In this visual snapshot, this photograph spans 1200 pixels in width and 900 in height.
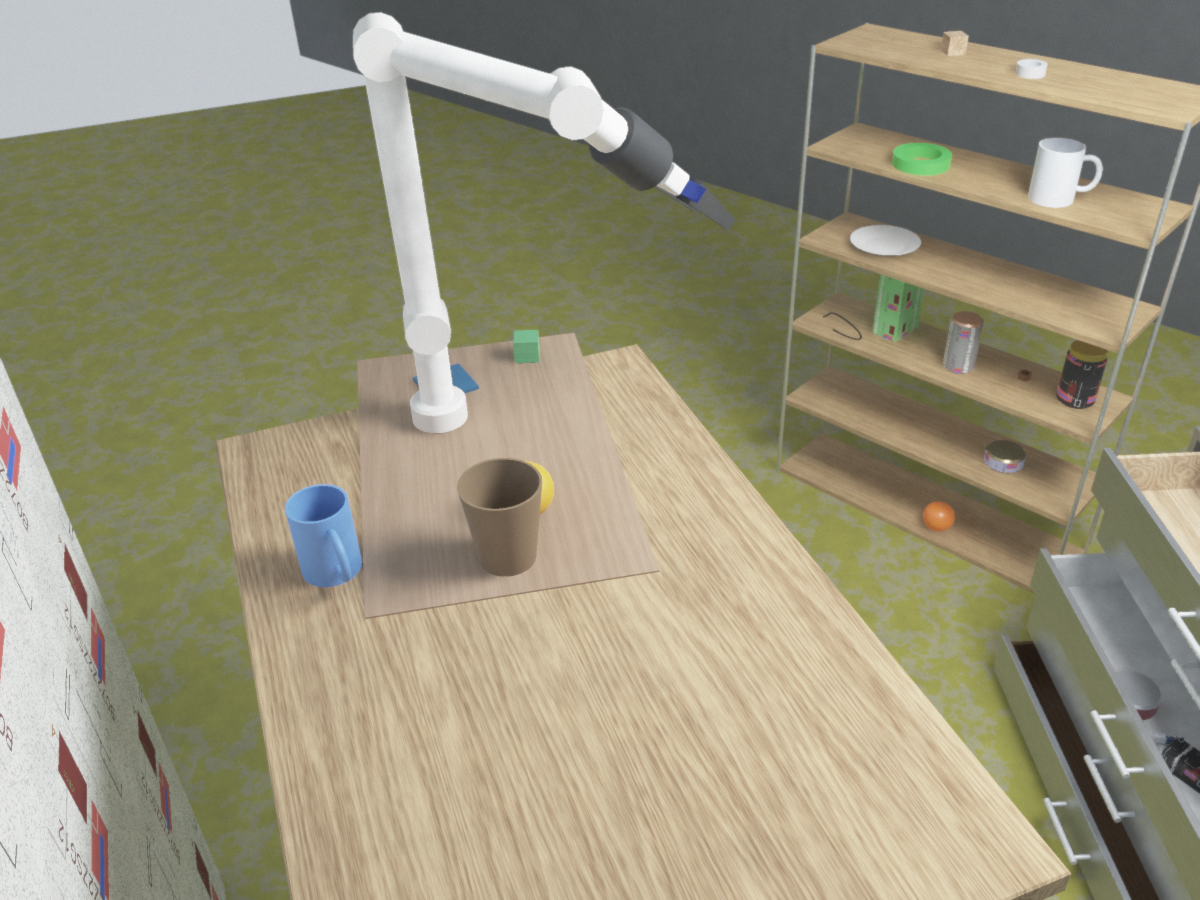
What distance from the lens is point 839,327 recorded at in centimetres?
249.2

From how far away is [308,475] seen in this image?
4.323 ft

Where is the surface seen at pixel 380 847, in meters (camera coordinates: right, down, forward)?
(-0.184, 0.333, 0.900)

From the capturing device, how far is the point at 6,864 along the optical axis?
2.765 feet

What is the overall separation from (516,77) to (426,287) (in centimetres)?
29.2

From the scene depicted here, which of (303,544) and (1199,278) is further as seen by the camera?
(1199,278)

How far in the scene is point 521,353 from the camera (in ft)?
4.912

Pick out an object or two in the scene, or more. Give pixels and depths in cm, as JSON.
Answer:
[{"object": "block", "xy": [526, 346], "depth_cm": 149.1}, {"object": "mug", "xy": [324, 539], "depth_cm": 111.8}]

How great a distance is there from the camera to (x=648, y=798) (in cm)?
93.0

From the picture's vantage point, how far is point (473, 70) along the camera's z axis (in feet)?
3.540

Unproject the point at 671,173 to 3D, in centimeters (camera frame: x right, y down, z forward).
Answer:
(7.8, -30.2, 117.5)

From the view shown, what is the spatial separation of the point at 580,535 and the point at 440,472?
0.696 feet

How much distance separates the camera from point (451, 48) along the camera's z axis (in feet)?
3.579

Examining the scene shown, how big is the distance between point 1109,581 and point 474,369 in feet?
4.329

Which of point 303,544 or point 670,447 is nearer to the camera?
point 303,544

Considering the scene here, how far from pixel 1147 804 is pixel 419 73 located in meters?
1.490

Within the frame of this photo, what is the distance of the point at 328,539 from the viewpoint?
112.0cm

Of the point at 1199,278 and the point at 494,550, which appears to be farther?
the point at 1199,278
